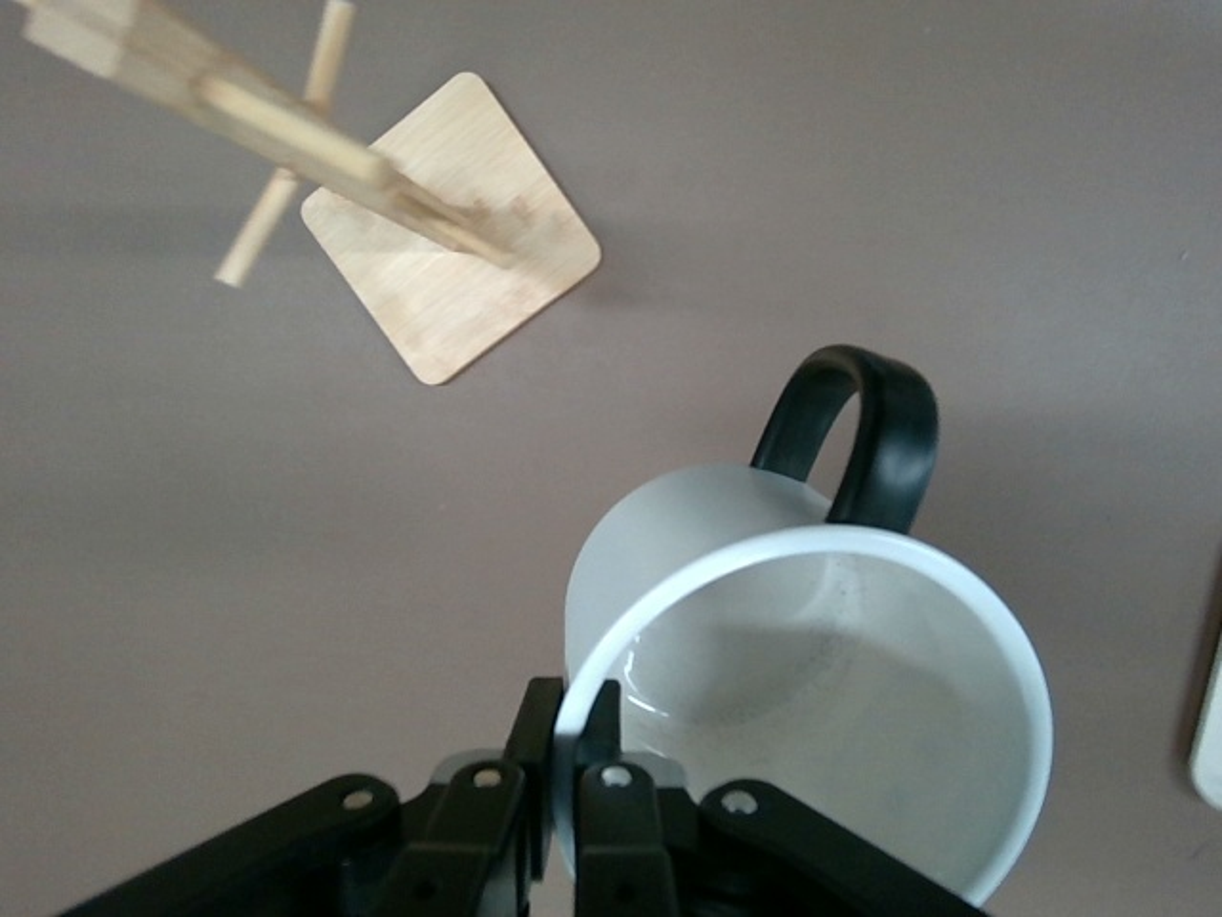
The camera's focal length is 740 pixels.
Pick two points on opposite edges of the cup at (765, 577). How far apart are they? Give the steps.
Physical size ≈ 9.2 cm
Opposite edges: (597, 525), (1038, 663)
Apparent size = sqrt((1038 - 597)^2 + (663 - 525)^2) = 462 px
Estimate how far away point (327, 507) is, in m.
0.563
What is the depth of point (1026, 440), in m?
0.520
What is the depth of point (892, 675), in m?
0.180
